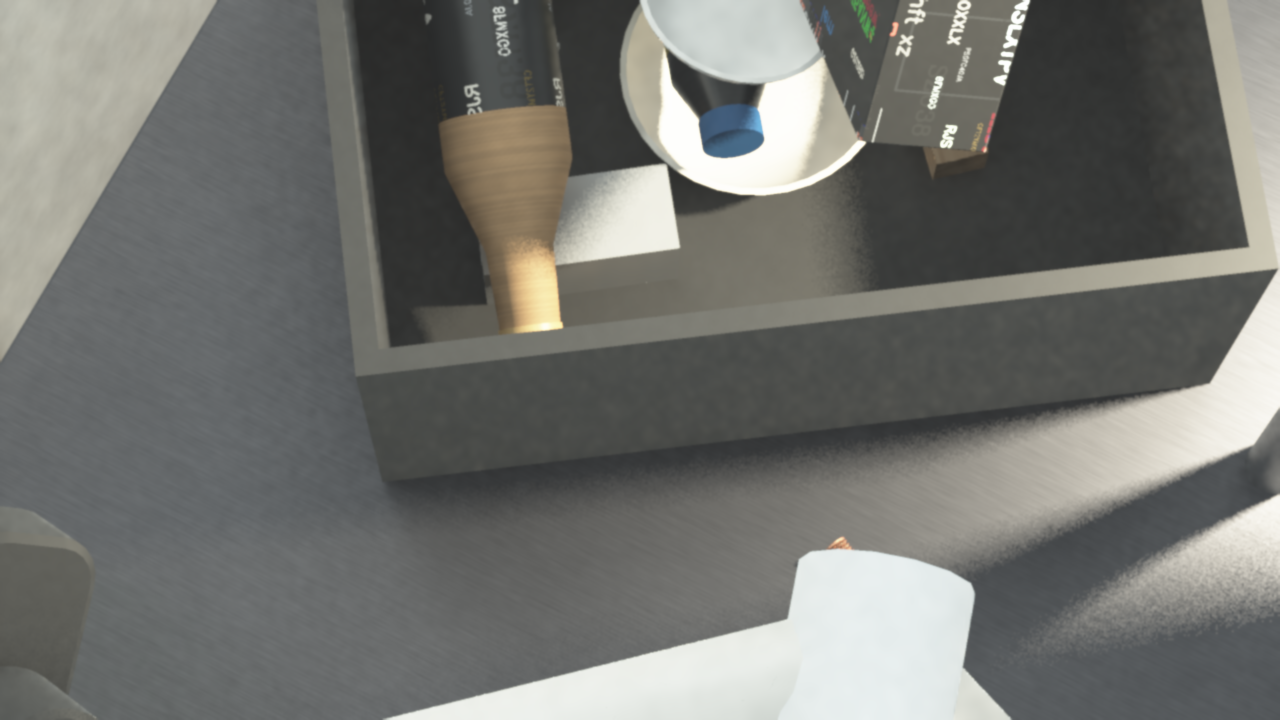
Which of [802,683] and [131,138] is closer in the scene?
[802,683]

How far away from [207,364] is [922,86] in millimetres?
396

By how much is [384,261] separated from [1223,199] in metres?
0.406

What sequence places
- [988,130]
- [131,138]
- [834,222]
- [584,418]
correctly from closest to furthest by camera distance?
[988,130], [584,418], [834,222], [131,138]

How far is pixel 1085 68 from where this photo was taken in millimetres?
1614

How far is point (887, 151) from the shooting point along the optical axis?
1.600 meters

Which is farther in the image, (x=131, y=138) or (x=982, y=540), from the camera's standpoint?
(x=131, y=138)

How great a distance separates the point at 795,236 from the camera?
5.203 feet

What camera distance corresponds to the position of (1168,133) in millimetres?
1544

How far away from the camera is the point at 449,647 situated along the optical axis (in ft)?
5.008

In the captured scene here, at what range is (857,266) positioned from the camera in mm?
1582

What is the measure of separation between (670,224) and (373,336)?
202 mm

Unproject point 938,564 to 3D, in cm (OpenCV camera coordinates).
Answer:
(14.1, 9.7, 154.0)

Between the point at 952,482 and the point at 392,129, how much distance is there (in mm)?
324

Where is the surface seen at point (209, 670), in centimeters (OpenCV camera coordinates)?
(-20.1, 14.5, 152.2)

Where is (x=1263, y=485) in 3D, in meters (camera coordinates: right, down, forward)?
(0.296, 0.059, 1.545)

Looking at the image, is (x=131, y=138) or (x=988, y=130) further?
(x=131, y=138)

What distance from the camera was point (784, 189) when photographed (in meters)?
1.558

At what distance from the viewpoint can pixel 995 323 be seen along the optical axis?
1431 millimetres

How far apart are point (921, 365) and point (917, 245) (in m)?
0.122

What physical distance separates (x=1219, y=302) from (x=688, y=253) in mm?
273

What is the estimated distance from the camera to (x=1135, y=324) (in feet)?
4.787

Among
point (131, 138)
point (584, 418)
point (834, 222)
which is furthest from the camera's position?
point (131, 138)
